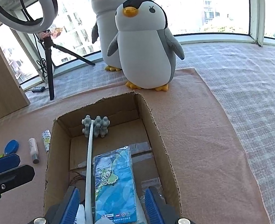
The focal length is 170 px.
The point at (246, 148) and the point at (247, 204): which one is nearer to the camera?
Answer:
the point at (247, 204)
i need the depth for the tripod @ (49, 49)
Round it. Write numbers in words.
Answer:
forty-three centimetres
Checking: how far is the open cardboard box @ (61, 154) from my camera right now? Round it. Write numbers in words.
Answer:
twenty-seven centimetres
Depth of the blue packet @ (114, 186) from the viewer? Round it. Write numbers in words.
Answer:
twenty centimetres
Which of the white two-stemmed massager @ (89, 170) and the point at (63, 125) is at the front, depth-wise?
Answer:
the white two-stemmed massager @ (89, 170)
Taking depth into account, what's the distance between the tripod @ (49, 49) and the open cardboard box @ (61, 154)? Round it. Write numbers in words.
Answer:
thirty-four centimetres
